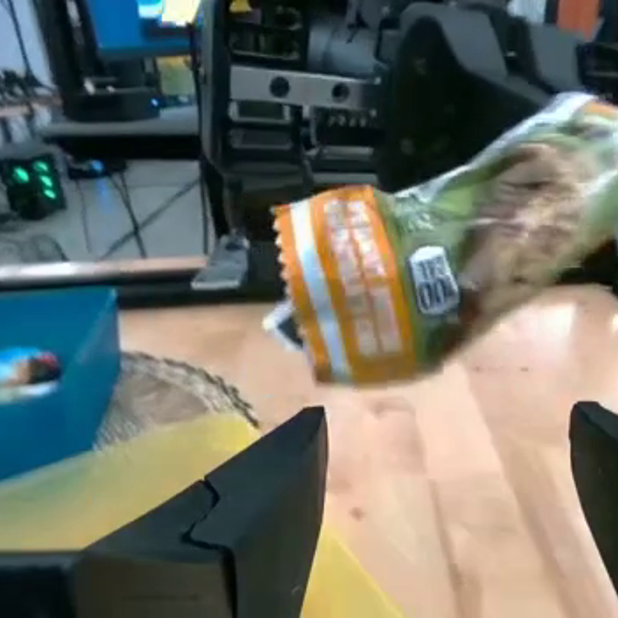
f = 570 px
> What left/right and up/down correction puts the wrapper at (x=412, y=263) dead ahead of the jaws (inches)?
left 0.2, up 1.1
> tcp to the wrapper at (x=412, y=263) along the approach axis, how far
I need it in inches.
0.6
